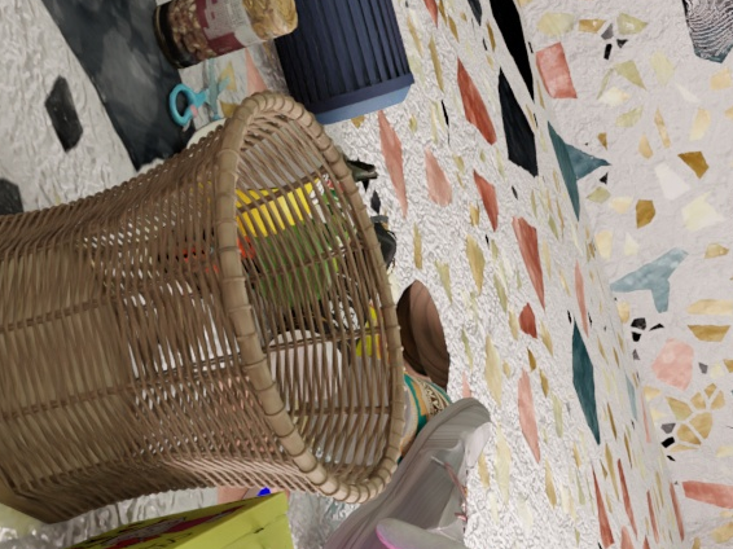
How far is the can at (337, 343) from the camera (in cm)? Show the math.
Edge pixels: (335, 277), (335, 392)
Physical size: about 10.2 cm
Size in pixels = 392 - 277 = 115 px
Focal length: about 1190 px
Distance = focal length * physical size / size in pixels = 1190 * 10.2 / 115 = 105.5 cm
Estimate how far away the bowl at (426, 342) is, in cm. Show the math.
Edge pixels: (419, 280), (442, 388)
Physical size: about 11.5 cm
Size in pixels = sqrt((442 - 419)^2 + (388 - 280)^2) = 110 px
Distance = focal length * physical size / size in pixels = 1190 * 11.5 / 110 = 124.4 cm
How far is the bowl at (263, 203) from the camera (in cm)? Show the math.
Edge pixels: (189, 144), (313, 213)
Physical size: about 11.5 cm
Size in pixels = sqrt((313 - 189)^2 + (213 - 144)^2) = 142 px
Distance = focal length * physical size / size in pixels = 1190 * 11.5 / 142 = 96.4 cm
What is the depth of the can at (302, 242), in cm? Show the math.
Edge pixels: (307, 181), (307, 306)
Physical size: about 11.2 cm
Size in pixels = 306 - 181 = 125 px
Distance = focal length * physical size / size in pixels = 1190 * 11.2 / 125 = 106.6 cm
